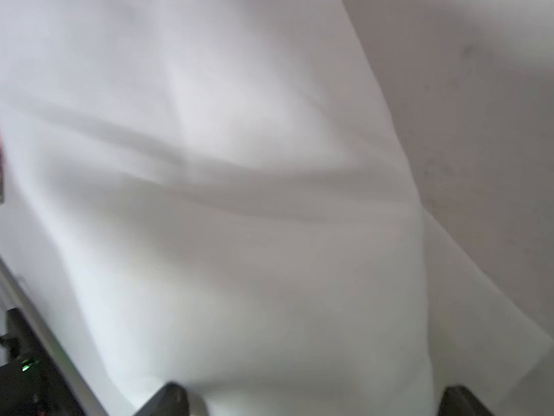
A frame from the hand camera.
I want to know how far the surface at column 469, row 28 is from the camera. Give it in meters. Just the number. 0.091
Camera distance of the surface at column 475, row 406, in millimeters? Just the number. 77
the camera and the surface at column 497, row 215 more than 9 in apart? no
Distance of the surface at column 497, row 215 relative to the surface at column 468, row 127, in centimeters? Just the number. 2.6
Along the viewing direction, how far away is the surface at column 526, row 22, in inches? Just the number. 3.2
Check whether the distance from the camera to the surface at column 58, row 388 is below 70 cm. yes
